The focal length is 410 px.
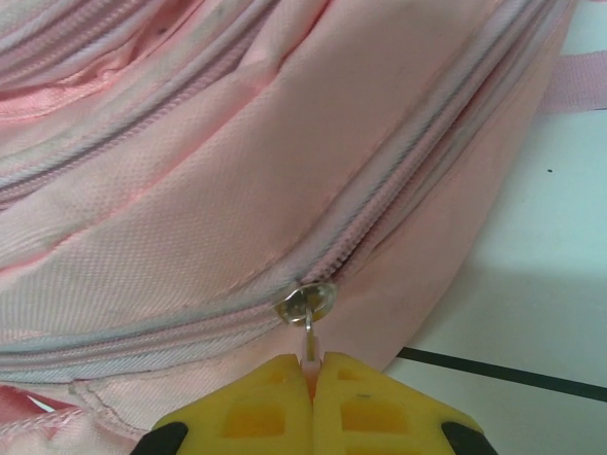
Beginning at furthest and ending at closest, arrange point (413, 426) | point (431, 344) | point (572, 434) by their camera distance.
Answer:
point (431, 344)
point (572, 434)
point (413, 426)

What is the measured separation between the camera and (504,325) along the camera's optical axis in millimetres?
133

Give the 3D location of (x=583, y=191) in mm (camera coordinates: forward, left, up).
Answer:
(137, -96, 12)

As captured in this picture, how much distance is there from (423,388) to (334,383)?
0.07 metres

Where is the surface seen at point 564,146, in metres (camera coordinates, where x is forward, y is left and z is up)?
(0.145, -0.094, 0.029)

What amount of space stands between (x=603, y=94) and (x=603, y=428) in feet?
0.37

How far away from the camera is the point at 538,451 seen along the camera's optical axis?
11.7cm

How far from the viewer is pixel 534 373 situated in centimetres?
12.5

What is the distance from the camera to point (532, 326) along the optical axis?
0.13 metres

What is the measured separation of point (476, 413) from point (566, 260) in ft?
0.19

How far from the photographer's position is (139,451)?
57mm

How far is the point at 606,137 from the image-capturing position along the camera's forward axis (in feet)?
0.46

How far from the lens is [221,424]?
0.213ft

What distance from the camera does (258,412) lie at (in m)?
0.07

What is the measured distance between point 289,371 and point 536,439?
87 millimetres

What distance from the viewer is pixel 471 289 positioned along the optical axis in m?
0.14

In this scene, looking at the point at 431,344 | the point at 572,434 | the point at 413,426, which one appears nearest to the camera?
the point at 413,426

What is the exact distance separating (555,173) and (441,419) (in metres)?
0.12

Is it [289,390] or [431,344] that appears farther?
[431,344]

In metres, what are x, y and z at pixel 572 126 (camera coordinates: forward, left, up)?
(0.147, -0.098, 0.037)

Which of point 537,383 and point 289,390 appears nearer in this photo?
point 289,390

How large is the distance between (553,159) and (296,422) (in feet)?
0.44

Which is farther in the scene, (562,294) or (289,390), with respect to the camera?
(562,294)
